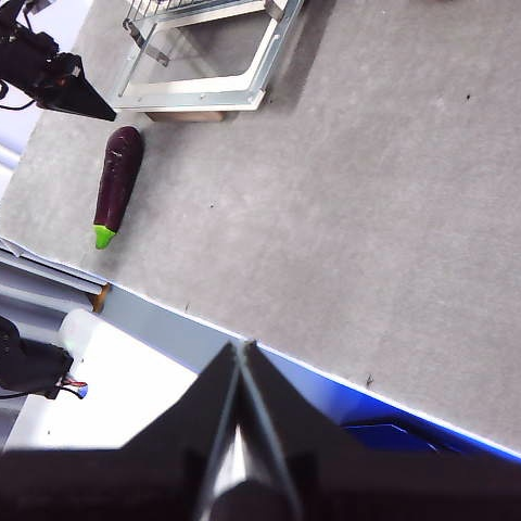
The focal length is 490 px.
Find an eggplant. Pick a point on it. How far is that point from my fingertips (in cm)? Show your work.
Where the fingertips would meet: at (243, 353), depth ≈ 13.4 cm
Eggplant: at (113, 186), depth ≈ 64.0 cm
Ahead = object depth − fingertip depth = 64.0 − 13.4 = 50.6 cm
Right of the fingertips ≈ -17.1 cm
Down from the fingertips ≈ -12.1 cm
Distance = √(ahead² + right² + down²) = √(50.6² + (-17.1)² + (-12.1)²) = 54.8 cm
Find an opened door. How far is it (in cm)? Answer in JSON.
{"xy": [214, 60], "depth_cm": 65.1}
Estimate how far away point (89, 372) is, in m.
0.595
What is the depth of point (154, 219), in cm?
61.3
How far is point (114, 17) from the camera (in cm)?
86.9
